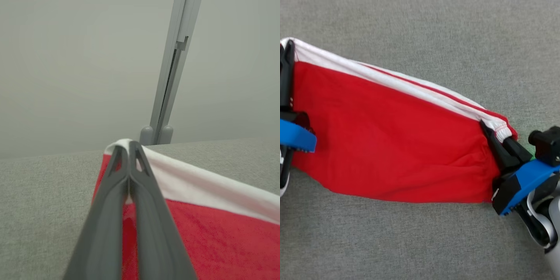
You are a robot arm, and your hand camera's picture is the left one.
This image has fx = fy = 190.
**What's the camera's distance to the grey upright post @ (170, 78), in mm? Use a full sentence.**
The range from the camera to the grey upright post @ (170, 78) is 524 mm.

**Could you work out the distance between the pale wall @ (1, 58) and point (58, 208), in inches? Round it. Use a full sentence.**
In the real scene, the pale wall @ (1, 58) and point (58, 208) are separated by 15 in, point to point.

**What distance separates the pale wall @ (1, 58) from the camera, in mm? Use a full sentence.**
Measured from the camera, the pale wall @ (1, 58) is 382 mm away.

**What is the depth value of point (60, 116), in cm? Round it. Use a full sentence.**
Seen from the camera, point (60, 116) lies at a depth of 49 cm.

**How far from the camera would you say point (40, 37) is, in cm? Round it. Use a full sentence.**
Point (40, 37) sits 38 cm from the camera.

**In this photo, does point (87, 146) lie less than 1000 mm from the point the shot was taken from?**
yes

